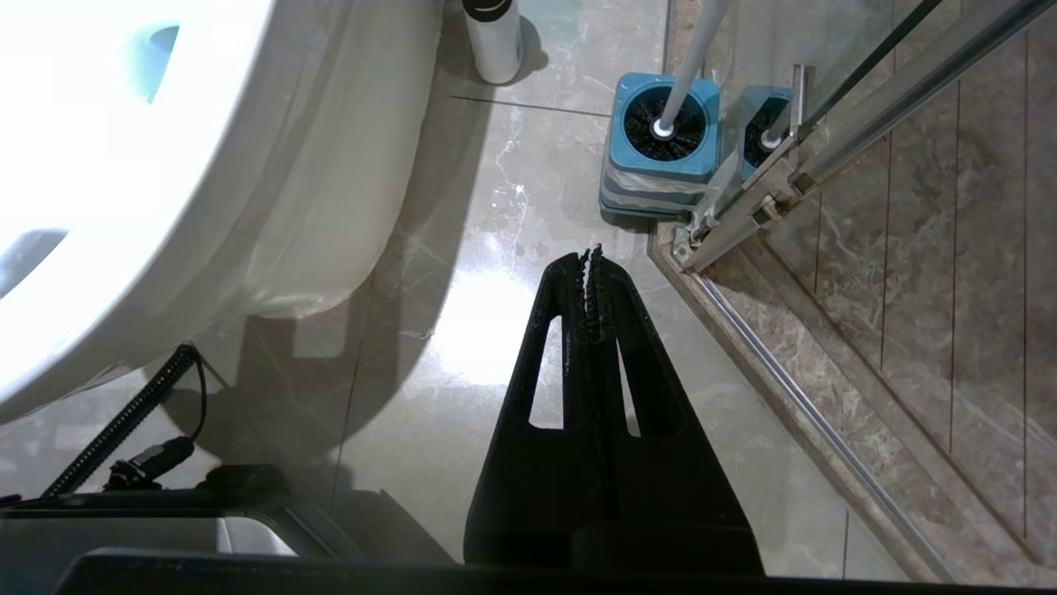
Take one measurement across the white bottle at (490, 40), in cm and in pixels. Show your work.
True size ≈ 5.9 cm
Endpoints: (470, 44), (520, 35)
Size in pixels = √((520 - 470)² + (44 - 35)²) = 51 px
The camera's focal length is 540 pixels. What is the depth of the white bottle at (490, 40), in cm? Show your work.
Distance from the camera = focal length · true size / size in pixels = 540 · 5.9 / 51 = 62.5 cm
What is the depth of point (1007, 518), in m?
0.587
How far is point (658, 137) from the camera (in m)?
0.514
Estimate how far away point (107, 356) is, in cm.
28.5
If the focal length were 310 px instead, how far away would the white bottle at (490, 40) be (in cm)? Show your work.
Distance from the camera = focal length · true size / size in pixels = 310 · 5.9 / 51 = 35.9 cm
